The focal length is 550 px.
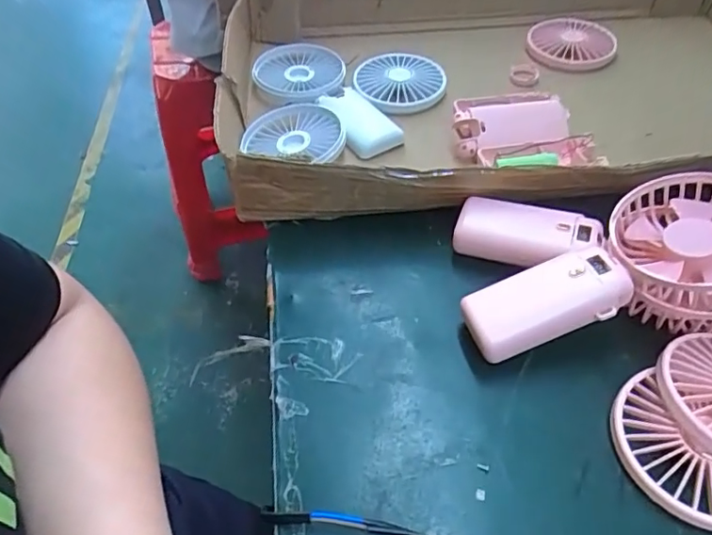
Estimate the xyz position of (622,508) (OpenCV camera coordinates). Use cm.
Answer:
(13.5, 12.2, 27.7)

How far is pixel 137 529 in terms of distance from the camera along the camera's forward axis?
0.245m

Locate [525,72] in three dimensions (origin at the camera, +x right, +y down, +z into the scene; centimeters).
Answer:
(16.5, -19.0, 53.3)

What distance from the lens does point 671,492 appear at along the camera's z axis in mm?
272

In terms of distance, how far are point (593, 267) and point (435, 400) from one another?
124 mm

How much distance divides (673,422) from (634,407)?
2.0 cm

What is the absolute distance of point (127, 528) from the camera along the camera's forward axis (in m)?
0.242

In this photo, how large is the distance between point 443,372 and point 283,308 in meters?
0.110

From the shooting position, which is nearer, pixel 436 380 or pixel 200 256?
pixel 436 380

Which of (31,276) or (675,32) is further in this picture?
(675,32)

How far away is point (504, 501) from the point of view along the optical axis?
281 millimetres

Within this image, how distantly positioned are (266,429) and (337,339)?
0.755 m

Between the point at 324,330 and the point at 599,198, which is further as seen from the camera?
the point at 599,198

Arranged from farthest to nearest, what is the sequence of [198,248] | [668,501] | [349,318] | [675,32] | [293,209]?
[198,248] → [675,32] → [293,209] → [349,318] → [668,501]

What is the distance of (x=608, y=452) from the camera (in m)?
0.295

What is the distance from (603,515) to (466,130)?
299mm

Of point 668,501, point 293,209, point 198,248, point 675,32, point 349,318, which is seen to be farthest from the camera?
point 198,248

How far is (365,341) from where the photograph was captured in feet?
1.139

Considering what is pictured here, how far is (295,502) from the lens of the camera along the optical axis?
283 millimetres

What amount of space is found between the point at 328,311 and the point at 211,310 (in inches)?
37.58

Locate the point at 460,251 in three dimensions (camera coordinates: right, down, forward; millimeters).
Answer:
(73, -12, 385)

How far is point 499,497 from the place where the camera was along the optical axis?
282mm

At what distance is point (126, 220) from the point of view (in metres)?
1.473
